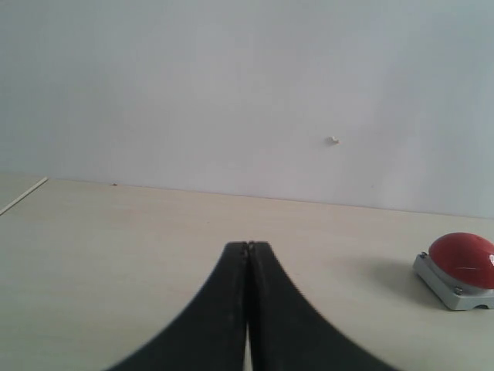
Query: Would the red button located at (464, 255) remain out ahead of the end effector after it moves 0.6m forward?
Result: no
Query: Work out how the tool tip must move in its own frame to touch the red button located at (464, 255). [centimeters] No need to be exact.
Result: 26cm right; 19cm down; 30cm forward
